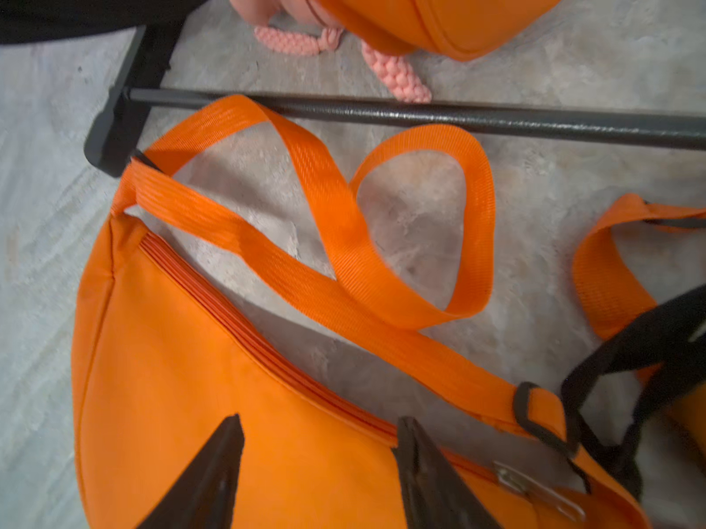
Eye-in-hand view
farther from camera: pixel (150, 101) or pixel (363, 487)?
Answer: pixel (150, 101)
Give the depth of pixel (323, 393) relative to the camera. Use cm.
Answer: 15.0
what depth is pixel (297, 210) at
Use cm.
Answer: 20.9
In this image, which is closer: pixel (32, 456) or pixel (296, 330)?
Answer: pixel (296, 330)
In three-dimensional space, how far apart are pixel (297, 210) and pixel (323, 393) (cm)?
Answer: 11.6
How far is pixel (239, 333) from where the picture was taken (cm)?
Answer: 17.8
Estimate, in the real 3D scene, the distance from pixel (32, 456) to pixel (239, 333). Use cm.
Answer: 22.7
